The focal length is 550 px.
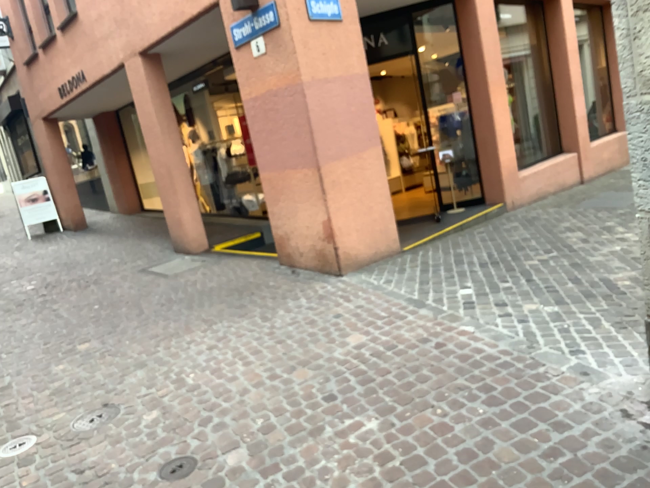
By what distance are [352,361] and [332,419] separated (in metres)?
0.63

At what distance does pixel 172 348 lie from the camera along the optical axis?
4.12 m

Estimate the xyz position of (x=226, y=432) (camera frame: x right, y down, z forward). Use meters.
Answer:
(-0.49, 0.98, 2.84)

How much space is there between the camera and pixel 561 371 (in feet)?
9.04

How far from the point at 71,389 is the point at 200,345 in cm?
91

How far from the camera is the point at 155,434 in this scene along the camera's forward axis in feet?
9.69

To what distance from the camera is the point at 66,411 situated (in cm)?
342

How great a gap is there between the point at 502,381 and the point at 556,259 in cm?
236

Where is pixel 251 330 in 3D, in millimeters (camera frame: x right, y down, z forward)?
(-519, 659, 4172)

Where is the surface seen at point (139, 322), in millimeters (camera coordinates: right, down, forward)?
(-1598, 698, 4852)

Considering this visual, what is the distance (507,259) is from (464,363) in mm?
2198

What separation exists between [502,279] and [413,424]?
7.06 feet

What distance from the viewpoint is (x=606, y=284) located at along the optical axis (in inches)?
155

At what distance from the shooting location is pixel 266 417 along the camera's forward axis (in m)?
2.90

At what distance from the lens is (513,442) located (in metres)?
2.29

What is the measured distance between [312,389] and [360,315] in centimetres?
108

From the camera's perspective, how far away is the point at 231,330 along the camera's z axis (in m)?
4.24

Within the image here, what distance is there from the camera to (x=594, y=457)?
83.6 inches
